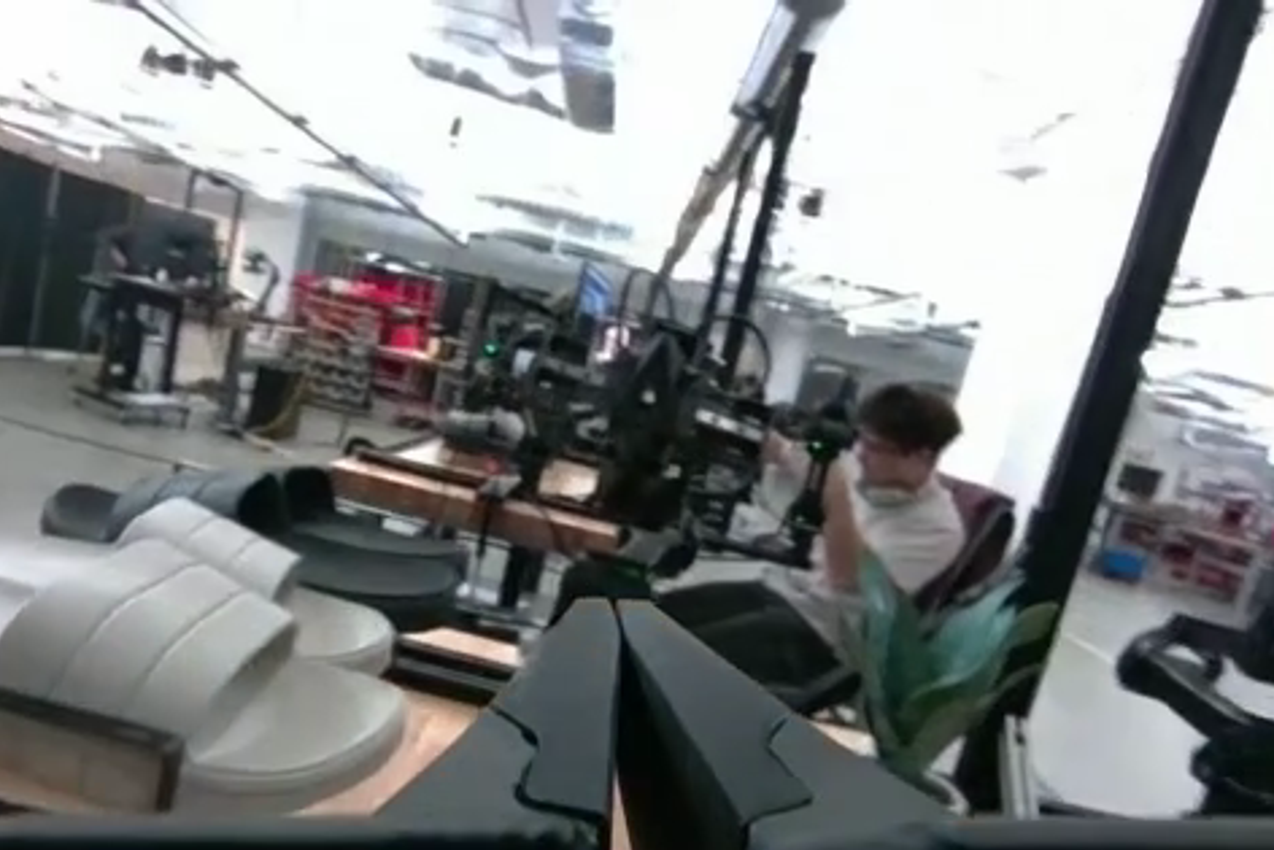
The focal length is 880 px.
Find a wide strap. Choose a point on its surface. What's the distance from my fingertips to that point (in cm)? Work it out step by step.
Where the fingertips would meet: at (629, 646), depth ≈ 11.0 cm
Wide strap: at (130, 643), depth ≈ 29.9 cm
Ahead = object depth − fingertip depth = 29.9 − 11.0 = 18.9 cm
Right of the fingertips ≈ -15.4 cm
Down from the fingertips ≈ 3.3 cm
Distance = √(ahead² + right² + down²) = √(18.9² + (-15.4)² + 3.3²) = 24.6 cm
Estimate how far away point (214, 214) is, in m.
4.959
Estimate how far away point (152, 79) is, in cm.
478.1
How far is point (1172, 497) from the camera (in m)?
4.175
